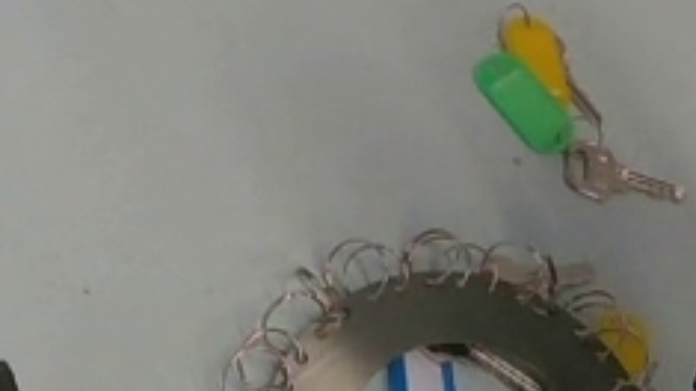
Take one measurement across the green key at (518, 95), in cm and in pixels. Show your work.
Actual span ≈ 4.7 cm
Edges: (487, 59), (565, 149)
Span in the image = √((565 - 487)² + (149 - 59)²) = 119 px
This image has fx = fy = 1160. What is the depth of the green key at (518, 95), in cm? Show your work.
Distance from the camera = focal length · actual span / span in the image = 1160 · 4.7 / 119 = 45.8 cm
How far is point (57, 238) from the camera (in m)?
0.366
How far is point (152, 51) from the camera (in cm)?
41.4
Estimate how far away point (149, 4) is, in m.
0.424
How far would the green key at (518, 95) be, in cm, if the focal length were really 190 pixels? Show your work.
Distance from the camera = focal length · actual span / span in the image = 190 · 4.7 / 119 = 7.5 cm
